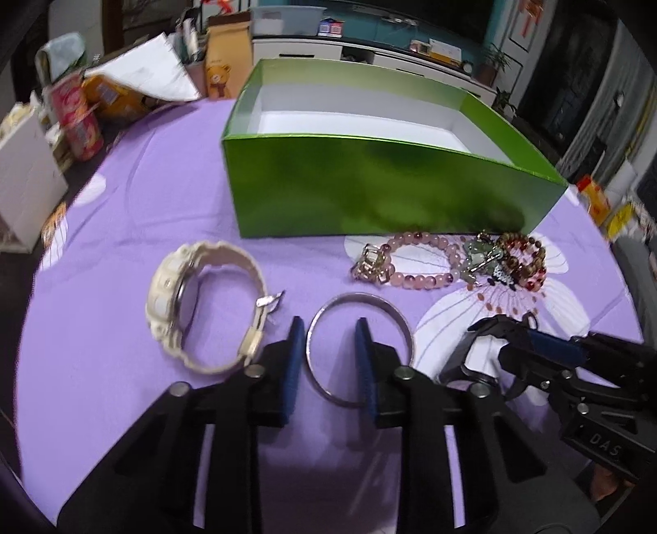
How much is the distance from point 427,119 to point 397,63?
1: 66 inches
2: 31 inches
Answer: 1
Is point 208,179 further back in the scene than point 427,119?
1: Yes
2: No
Answer: 2
Compute the depth of point 268,50 in camera coordinates.
1: 47 inches
2: 79 inches
3: 132 inches
Answer: 1
What's the depth of point 397,63 in this frame?
1: 97 inches
2: 54 inches
3: 30 inches
Answer: 2
